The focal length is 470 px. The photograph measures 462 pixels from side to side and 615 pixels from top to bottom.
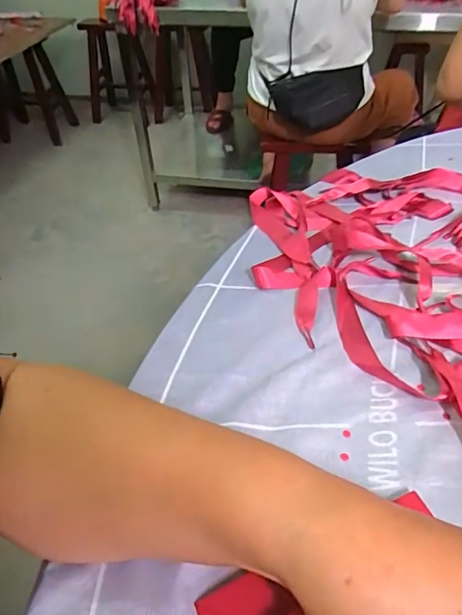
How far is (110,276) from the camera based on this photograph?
84.80 inches

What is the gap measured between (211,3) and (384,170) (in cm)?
138.2

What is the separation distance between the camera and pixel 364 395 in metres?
0.34

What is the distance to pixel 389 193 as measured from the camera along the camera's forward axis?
547 mm

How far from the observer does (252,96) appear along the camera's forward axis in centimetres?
141.9

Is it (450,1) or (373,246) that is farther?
(450,1)

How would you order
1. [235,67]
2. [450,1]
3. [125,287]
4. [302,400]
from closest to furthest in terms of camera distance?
1. [302,400]
2. [450,1]
3. [125,287]
4. [235,67]

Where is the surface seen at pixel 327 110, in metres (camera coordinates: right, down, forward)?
(0.273, -0.557, 1.301)

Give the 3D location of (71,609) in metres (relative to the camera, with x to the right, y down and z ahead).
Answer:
(-0.083, 0.158, 0.250)

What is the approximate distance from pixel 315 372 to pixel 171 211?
1.94m

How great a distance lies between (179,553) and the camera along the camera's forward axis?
9.04 inches

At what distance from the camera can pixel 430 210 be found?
50.2 centimetres

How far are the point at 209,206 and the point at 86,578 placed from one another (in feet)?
6.62

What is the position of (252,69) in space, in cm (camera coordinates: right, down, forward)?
(6.8, -72.4, 140.8)

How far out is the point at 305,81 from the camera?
4.227 ft

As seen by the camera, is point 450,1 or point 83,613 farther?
point 450,1

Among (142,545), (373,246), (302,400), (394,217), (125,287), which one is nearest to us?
(142,545)

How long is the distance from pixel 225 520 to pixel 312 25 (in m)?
1.29

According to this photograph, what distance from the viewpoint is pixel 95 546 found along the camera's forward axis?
245 mm

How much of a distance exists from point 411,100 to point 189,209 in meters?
1.08

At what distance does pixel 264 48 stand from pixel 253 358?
123.2cm

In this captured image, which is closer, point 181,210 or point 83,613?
point 83,613

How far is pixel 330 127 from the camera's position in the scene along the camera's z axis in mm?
1368
